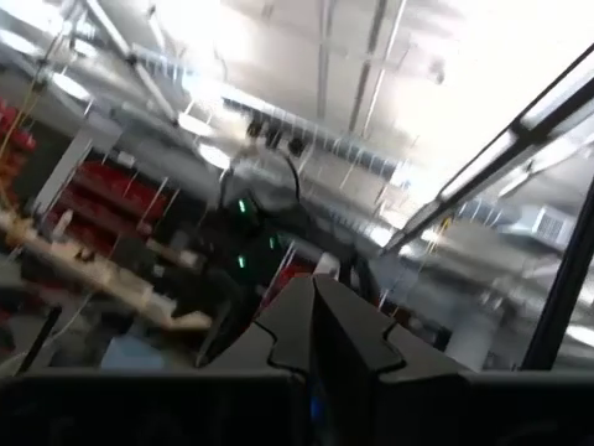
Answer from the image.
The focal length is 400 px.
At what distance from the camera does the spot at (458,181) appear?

approx. 2.90 metres

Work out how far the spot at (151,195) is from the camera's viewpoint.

approx. 4.92 metres

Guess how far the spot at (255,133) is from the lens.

approx. 4.91 metres

